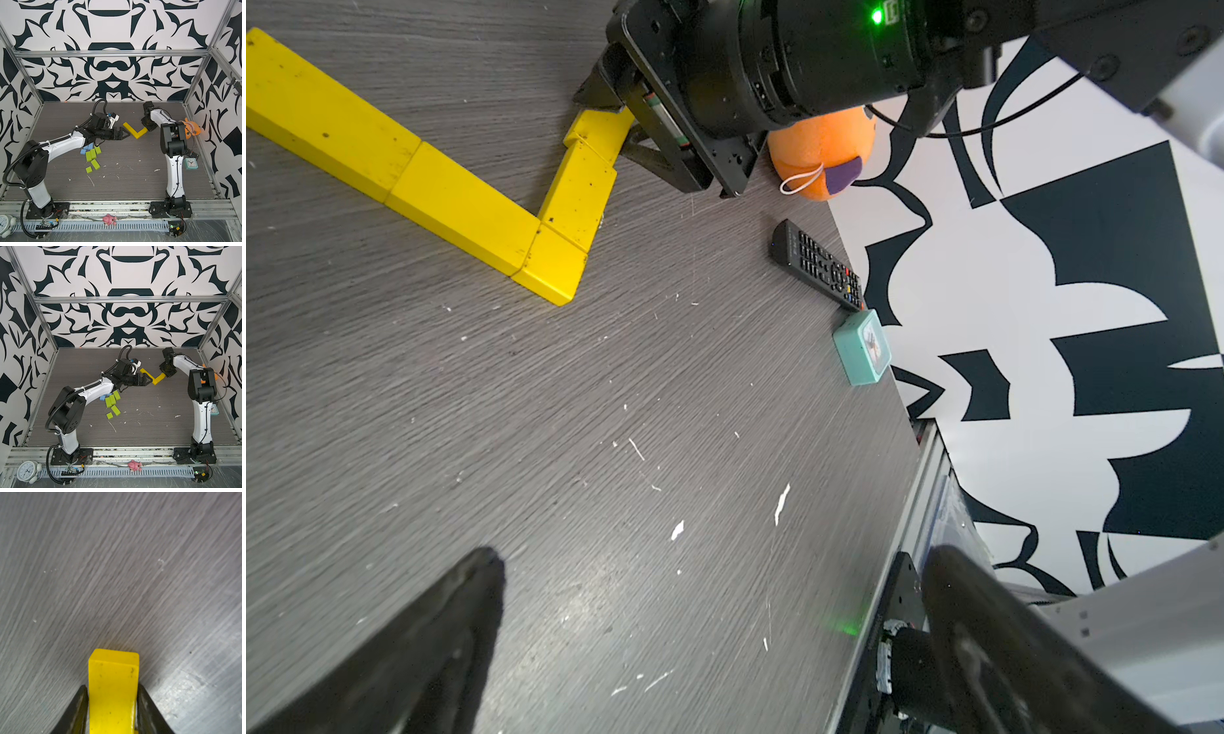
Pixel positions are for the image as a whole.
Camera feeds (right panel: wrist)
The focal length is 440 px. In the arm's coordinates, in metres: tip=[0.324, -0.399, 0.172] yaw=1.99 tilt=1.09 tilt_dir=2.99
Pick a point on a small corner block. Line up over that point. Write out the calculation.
Small corner block: pixel (551, 267)
Spot straight below the gripper: (461, 542)
Offset right in the image ≈ 0.015 m
Offset up in the image ≈ 0.125 m
Image right, in the arm's axes = (cos(yaw), sin(yaw)) = (cos(1.99), sin(1.99)) = (-0.407, 0.913)
Image up, in the arm's axes = (-sin(yaw), cos(yaw)) = (-0.913, -0.407)
Move = offset right × image right + offset up × image up = 0.015 × (-0.407, 0.913) + 0.125 × (-0.913, -0.407) = (-0.120, -0.037) m
New position = tip + move = (0.324, -0.399) + (-0.120, -0.037) = (0.204, -0.436) m
Length of the move = √((-0.120)² + (-0.037)²) = 0.126 m
Lined up before moving (within 0.02 m)? 0.126 ≥ 0.02, so no
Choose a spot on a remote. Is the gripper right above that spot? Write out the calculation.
Remote: pixel (817, 264)
Spot straight below the gripper: (461, 542)
Offset right in the image ≈ 0.287 m
Offset up in the image ≈ 0.228 m
Image right, in the arm's axes = (cos(yaw), sin(yaw)) = (cos(1.99), sin(1.99)) = (-0.407, 0.913)
Image up, in the arm's axes = (-sin(yaw), cos(yaw)) = (-0.913, -0.407)
Move = offset right × image right + offset up × image up = 0.287 × (-0.407, 0.913) + 0.228 × (-0.913, -0.407) = (-0.325, 0.169) m
New position = tip + move = (0.324, -0.399) + (-0.325, 0.169) = (-0.001, -0.230) m
Length of the move = √((-0.325)² + 0.169²) = 0.366 m
Lined up (within 0.02 m)? 0.366 ≥ 0.02, so no
